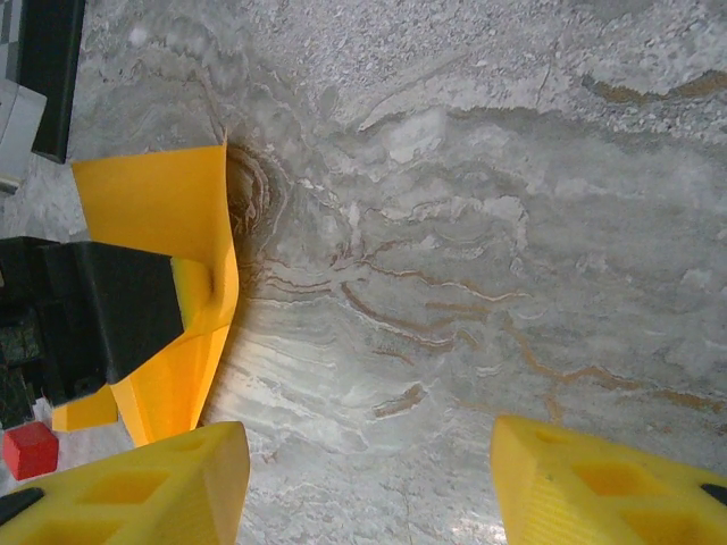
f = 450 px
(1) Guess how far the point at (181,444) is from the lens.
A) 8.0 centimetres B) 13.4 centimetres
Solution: A) 8.0 centimetres
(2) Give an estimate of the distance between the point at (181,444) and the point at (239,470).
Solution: 1.5 centimetres
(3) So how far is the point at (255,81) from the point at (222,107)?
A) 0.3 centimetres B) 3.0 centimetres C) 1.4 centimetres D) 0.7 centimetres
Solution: B) 3.0 centimetres
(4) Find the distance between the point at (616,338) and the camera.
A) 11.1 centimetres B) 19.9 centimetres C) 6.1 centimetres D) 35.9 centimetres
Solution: A) 11.1 centimetres
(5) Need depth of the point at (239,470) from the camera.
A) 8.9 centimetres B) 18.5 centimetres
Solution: A) 8.9 centimetres
